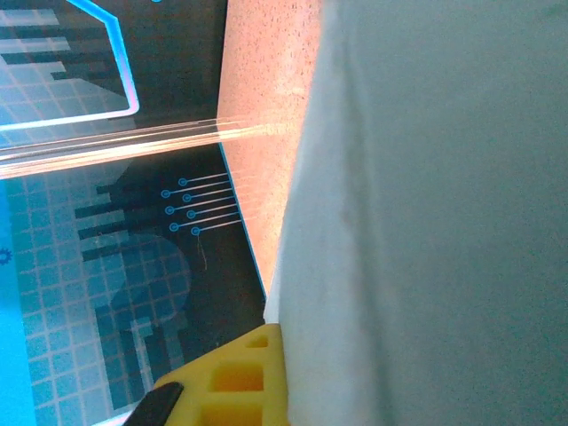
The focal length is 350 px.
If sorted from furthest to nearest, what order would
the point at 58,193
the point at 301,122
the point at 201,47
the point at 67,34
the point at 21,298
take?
the point at 58,193 > the point at 21,298 > the point at 201,47 > the point at 67,34 > the point at 301,122

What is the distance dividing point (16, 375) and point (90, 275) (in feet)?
0.614

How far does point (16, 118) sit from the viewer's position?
575mm

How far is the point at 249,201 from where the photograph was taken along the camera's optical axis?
1.916 ft

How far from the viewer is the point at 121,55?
52.5 centimetres

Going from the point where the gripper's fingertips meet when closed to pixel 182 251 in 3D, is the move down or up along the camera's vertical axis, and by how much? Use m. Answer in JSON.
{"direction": "down", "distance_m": 0.035}

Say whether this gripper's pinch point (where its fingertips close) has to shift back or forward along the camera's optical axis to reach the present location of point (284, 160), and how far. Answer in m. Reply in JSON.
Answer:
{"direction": "forward", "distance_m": 0.288}

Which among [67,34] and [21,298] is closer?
[67,34]

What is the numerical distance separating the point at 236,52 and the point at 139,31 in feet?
0.514

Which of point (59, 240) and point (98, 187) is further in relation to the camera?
point (98, 187)

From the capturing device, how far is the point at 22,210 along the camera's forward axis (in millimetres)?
641

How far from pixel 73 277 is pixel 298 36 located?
0.584 meters

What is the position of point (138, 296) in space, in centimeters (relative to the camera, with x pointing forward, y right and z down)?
(64.2, -27.2, 14.9)

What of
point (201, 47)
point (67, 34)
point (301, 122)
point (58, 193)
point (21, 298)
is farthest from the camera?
point (58, 193)

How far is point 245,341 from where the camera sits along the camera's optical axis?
80 mm

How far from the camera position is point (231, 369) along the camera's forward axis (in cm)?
7.1

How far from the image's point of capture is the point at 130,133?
0.700 metres

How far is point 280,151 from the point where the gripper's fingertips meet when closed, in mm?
316

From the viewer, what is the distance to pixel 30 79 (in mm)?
515

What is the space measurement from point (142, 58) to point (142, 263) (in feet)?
1.187

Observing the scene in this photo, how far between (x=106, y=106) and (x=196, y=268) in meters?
0.339

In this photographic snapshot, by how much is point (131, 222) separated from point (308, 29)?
544 millimetres

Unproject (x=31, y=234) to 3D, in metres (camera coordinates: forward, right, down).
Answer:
(0.632, -0.467, 0.033)

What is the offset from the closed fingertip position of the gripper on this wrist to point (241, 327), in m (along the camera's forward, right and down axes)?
(0.577, -0.085, 0.179)

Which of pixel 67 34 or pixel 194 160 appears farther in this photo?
pixel 194 160

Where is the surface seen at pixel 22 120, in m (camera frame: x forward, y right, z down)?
(0.584, -0.446, -0.164)

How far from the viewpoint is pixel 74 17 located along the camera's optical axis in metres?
0.448
